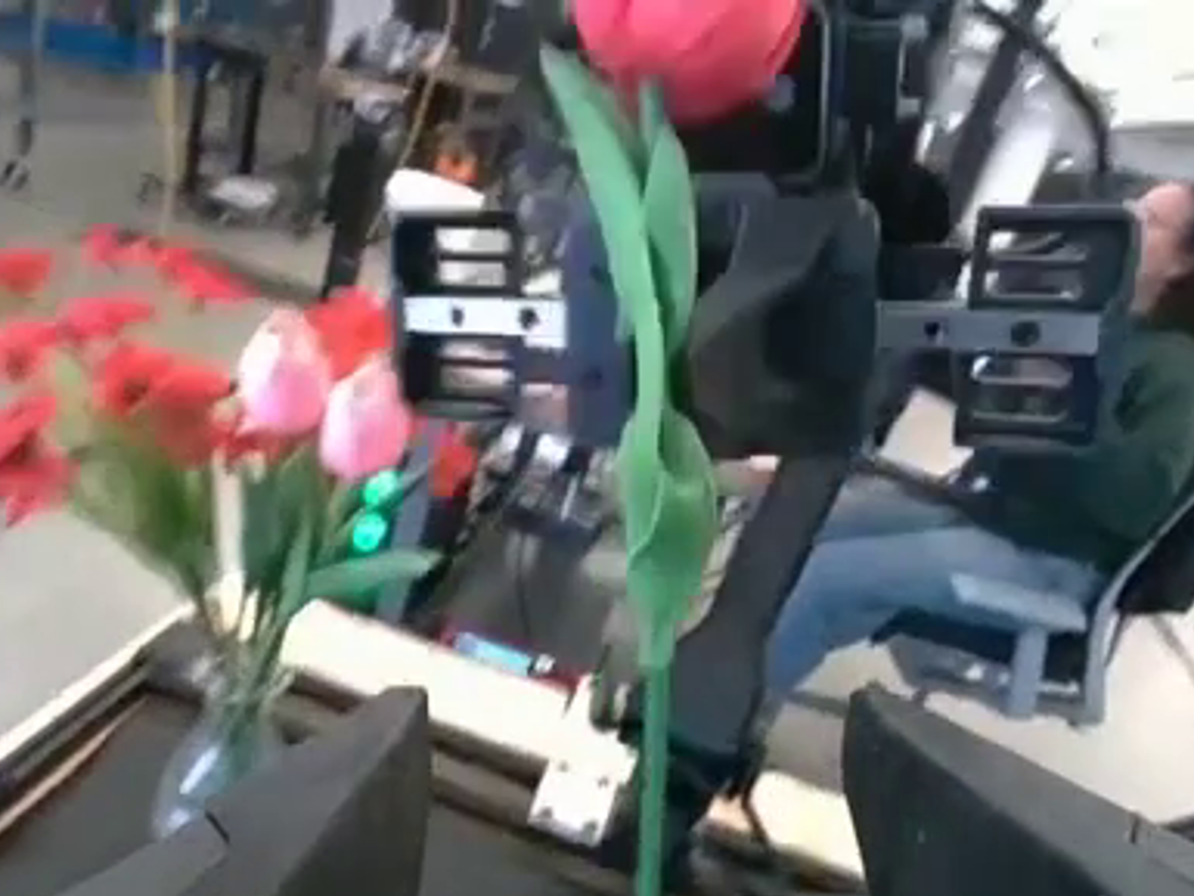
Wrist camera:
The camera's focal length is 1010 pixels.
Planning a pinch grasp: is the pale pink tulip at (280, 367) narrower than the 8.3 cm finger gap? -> yes
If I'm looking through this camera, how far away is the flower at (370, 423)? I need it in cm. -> Close to 39.8 cm.
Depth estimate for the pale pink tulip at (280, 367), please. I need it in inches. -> Its depth is about 15.2 in.
